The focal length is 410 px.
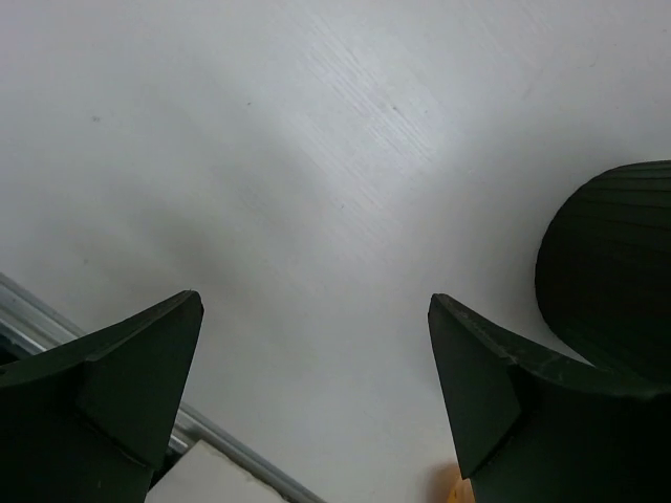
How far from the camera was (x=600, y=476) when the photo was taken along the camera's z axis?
62 millimetres

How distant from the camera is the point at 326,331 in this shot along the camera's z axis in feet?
1.150

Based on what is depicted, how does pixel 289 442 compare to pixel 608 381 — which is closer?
pixel 608 381

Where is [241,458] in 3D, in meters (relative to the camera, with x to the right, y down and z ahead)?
(-0.077, 0.183, 0.368)

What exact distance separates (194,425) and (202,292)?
122 millimetres

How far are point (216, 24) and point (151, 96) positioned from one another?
68mm

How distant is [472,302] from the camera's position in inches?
14.30

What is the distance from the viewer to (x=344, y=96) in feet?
1.011

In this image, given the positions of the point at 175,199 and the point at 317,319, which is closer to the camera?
the point at 175,199

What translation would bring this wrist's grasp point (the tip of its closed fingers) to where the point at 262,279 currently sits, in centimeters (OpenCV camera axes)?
(-4.7, 0.2, 18.2)

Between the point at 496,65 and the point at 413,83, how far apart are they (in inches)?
2.69

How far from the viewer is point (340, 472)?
38.6 centimetres

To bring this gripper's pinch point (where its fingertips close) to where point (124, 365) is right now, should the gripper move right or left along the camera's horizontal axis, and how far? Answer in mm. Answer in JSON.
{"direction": "left", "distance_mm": 41}

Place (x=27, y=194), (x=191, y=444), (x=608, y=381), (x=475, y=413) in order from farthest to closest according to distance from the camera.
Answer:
(x=191, y=444) > (x=27, y=194) > (x=475, y=413) > (x=608, y=381)

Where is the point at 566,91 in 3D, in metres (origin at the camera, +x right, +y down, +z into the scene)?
(0.194, -0.133, 0.331)

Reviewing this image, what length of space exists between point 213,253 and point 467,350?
247 mm

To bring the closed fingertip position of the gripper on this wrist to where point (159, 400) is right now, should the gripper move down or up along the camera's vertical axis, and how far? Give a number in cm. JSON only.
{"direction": "down", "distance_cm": 2.4}

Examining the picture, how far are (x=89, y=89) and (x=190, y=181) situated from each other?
3.55 inches

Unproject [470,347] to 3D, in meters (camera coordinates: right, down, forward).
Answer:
(0.038, 0.024, 0.109)

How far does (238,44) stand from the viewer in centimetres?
29.0

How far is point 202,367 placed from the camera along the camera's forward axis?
0.342 meters

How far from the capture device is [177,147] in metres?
0.300

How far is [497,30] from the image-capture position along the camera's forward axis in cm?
31.2

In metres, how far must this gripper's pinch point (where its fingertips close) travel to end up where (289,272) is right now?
0.186

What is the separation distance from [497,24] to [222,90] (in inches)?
8.41

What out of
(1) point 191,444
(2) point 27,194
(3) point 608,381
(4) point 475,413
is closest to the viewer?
(3) point 608,381

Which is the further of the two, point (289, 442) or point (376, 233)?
point (289, 442)
